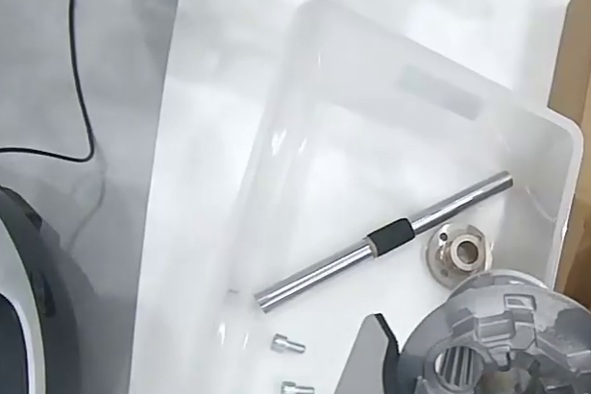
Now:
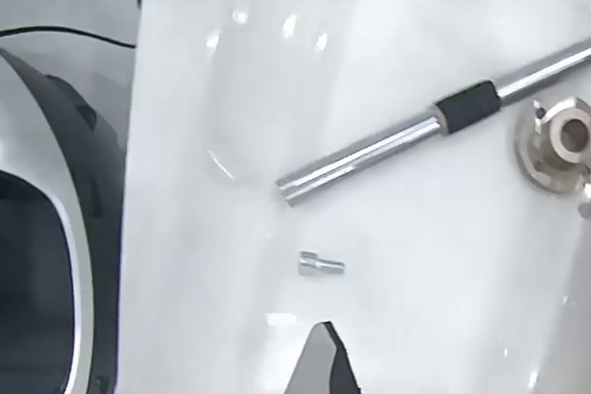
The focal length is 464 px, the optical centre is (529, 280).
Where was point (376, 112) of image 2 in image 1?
[324, 243]
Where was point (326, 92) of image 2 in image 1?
[287, 231]
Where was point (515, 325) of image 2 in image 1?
hidden
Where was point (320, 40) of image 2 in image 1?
[283, 196]
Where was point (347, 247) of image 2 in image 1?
[306, 337]
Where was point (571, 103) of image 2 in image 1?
[464, 229]
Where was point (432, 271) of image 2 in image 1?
hidden
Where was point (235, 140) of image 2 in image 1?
[221, 269]
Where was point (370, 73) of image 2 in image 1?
[320, 216]
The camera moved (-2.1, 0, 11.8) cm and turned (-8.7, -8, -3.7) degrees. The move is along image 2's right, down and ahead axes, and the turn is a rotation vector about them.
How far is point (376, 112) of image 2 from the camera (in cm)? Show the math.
In image 1: (324, 243)
Lens distortion: small
Corrected for the turn = (324, 243) rotated by (8.7, 8, 3.7) degrees = (398, 163)
Parallax in y = 163 - 112 = 51 px
Pixels from centre = 163 - 280 = -117 px
Depth = (focal length * move down - pixels from centre * move ahead) / parallax = (464 * 0 - (-117) * 11.8) / 51 = (0 - (-1380.6)) / 51 = 1380.6 / 51 = 27.1 cm
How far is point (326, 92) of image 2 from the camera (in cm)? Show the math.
In image 1: (287, 231)
Lens distortion: small
Corrected for the turn = (287, 231) rotated by (8.7, 8, 3.7) degrees = (364, 150)
Parallax in y = 150 - 92 = 58 px
Pixels from centre = 150 - 280 = -130 px
Depth = (focal length * move down - pixels from centre * move ahead) / parallax = (464 * 0 - (-130) * 11.8) / 58 = (0 - (-1534)) / 58 = 1534 / 58 = 26.4 cm
